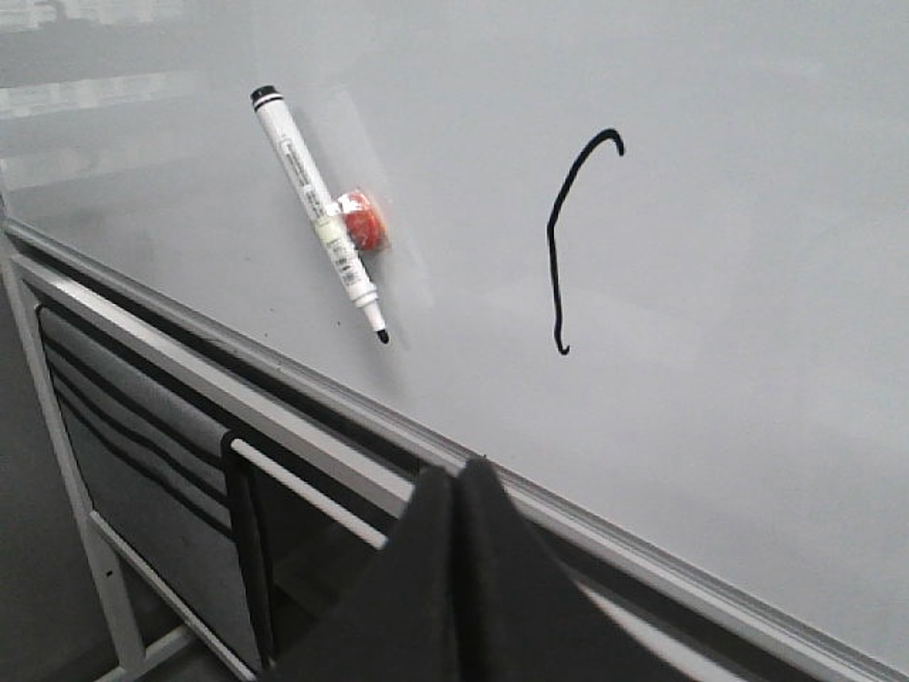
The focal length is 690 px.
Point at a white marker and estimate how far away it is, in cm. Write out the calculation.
Position in the image: (327, 219)
Endpoints: (261, 89), (387, 340)
Size in pixels = √((387 − 261)² + (340 − 89)²) = 281 px
Real size ≈ 13.6 cm
Distance from the camera = focal length × real size ÷ size in pixels = 690 × 13.6 ÷ 281 = 33.4 cm
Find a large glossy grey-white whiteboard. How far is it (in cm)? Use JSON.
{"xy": [725, 411], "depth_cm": 25.8}
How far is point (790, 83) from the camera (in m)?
0.210
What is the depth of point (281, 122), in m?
0.340
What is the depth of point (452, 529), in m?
0.091
